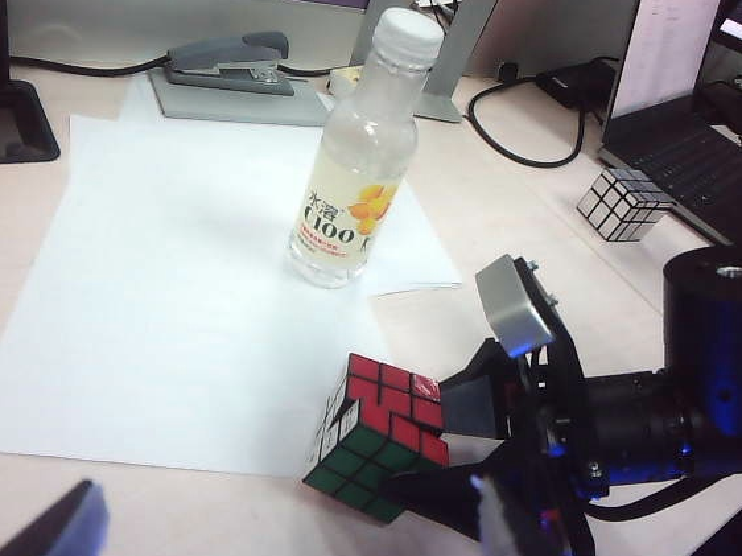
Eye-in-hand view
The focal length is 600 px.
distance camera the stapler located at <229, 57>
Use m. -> 0.609
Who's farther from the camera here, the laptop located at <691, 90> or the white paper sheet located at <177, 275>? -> laptop
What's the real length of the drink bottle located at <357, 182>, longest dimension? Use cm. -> 20.4
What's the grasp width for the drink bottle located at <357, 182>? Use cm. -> 6.2
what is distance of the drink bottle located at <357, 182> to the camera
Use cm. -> 39.9
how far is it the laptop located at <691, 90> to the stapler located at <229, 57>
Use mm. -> 780
